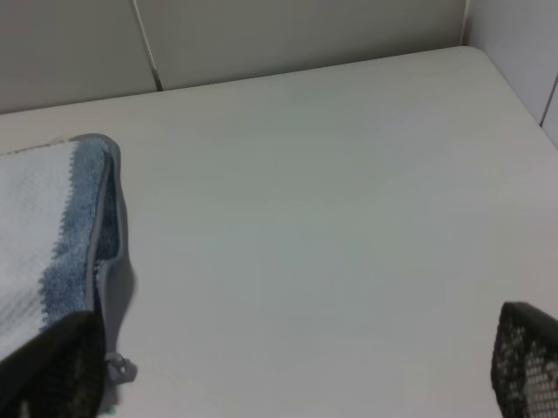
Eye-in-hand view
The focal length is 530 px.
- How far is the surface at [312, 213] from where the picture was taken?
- 496 mm.
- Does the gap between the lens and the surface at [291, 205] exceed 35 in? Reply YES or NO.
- NO
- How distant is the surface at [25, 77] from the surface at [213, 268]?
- They're about 354 mm apart.
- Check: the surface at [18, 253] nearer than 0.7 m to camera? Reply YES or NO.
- YES
